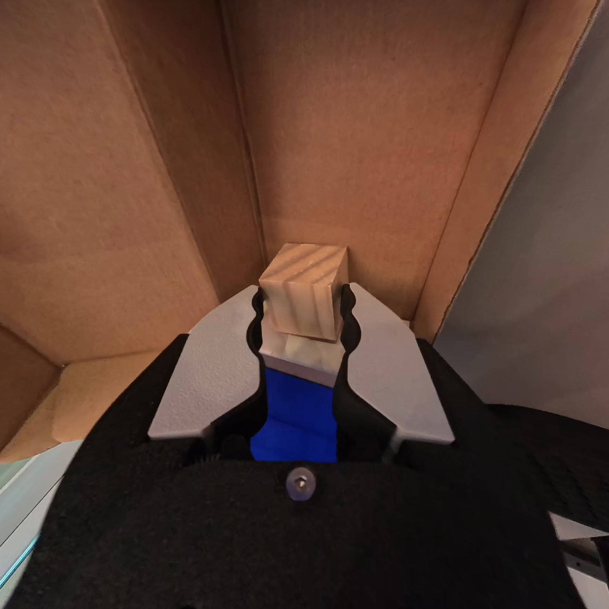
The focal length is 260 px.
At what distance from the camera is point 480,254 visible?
12.4cm

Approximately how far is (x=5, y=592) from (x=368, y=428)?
3775mm

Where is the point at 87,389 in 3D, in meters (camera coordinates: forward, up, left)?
(0.141, -0.047, 0.120)

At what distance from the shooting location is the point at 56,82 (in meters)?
0.073

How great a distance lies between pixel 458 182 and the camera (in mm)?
107

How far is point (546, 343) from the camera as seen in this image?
143mm

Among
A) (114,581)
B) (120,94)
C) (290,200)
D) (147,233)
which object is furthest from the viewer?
(290,200)

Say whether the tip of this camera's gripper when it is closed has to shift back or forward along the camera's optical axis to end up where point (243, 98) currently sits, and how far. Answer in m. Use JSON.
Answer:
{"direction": "back", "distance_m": 0.031}

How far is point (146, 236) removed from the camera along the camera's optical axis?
0.349 ft

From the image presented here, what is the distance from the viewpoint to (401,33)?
0.278 feet

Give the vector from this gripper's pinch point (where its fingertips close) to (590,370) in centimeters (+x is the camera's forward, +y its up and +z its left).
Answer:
(0.0, -4.6, -16.3)

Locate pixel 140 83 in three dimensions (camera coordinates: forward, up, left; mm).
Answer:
(76, 66, 49)

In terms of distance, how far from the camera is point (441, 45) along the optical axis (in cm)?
8.3

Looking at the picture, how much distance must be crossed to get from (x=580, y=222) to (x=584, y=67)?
0.053 m

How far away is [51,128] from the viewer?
0.260ft

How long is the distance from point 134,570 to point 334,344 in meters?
0.124

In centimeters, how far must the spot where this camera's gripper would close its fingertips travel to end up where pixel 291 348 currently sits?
3.8

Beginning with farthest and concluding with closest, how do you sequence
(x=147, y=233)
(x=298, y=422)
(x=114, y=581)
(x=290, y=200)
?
1. (x=298, y=422)
2. (x=290, y=200)
3. (x=147, y=233)
4. (x=114, y=581)

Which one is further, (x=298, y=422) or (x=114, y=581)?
(x=298, y=422)

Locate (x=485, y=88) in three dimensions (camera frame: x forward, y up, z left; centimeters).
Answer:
(8.6, 7.3, -6.1)

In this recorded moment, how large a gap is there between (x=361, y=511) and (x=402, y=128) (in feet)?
0.405

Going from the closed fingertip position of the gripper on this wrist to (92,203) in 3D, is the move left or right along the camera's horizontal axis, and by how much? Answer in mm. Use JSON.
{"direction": "left", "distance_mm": 78}

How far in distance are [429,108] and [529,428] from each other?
210 mm

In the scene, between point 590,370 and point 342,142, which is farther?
point 590,370

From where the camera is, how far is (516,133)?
2.39 inches

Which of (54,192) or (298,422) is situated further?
(298,422)

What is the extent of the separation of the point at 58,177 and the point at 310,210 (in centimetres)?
10.1
